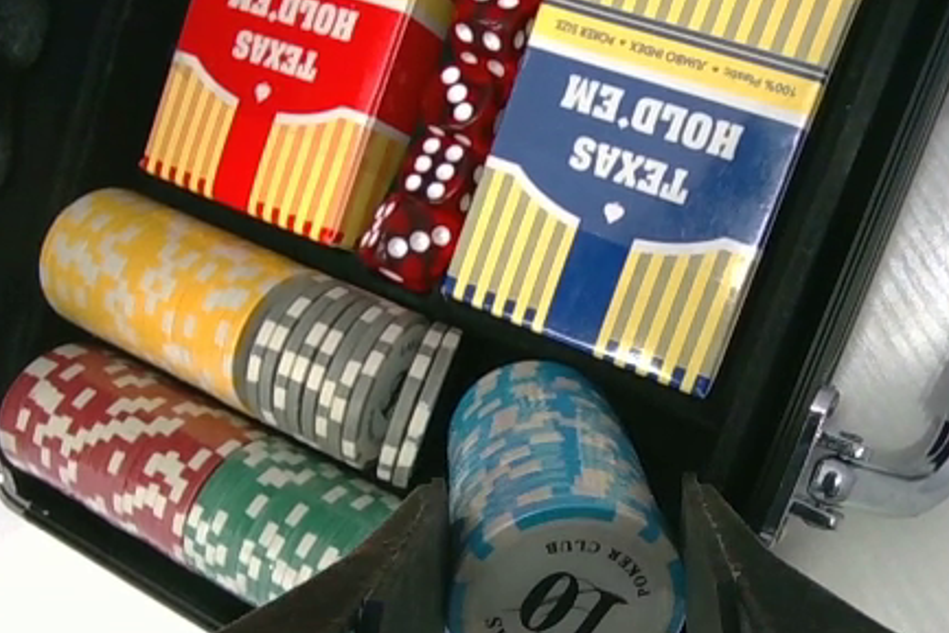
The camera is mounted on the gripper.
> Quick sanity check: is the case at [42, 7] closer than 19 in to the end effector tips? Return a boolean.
true
